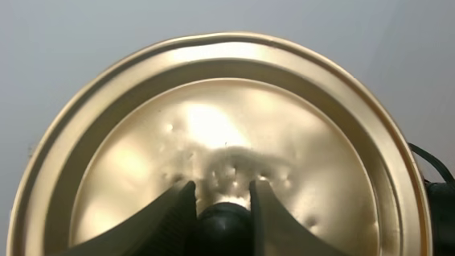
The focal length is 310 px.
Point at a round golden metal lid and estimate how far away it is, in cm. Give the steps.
Pixel: (217, 110)
Edge pixels: (41, 141), (420, 179)
Size in the image = √((420 - 41)² + (179 - 141)²) = 381 px
Physical size ≈ 15.8 cm
Depth = focal length · physical size / size in the image = 310 · 15.8 / 381 = 12.9 cm
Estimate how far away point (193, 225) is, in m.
0.114
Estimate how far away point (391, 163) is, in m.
0.132
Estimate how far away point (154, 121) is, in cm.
14.0
